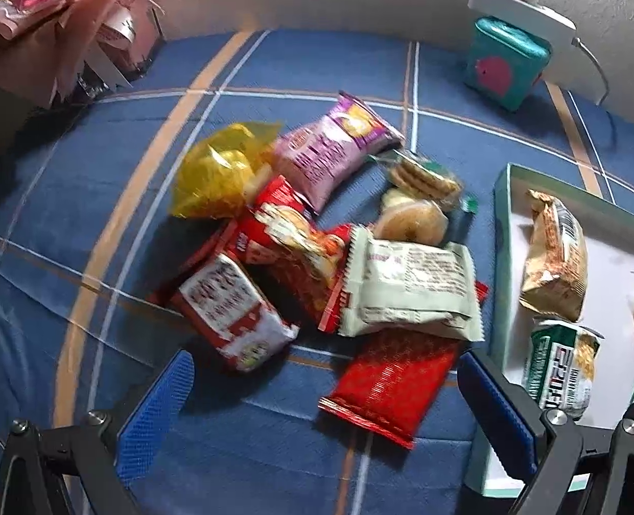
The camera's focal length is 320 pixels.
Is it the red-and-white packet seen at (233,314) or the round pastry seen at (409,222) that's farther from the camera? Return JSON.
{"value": "round pastry"}

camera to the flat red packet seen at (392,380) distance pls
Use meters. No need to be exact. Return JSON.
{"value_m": 0.17}

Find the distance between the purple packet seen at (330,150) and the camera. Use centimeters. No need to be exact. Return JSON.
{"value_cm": 21}

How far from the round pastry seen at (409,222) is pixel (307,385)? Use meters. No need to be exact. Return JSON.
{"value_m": 0.12}

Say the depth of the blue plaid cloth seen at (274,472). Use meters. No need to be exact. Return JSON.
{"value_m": 0.16}

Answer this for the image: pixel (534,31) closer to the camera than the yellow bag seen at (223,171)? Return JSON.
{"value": false}

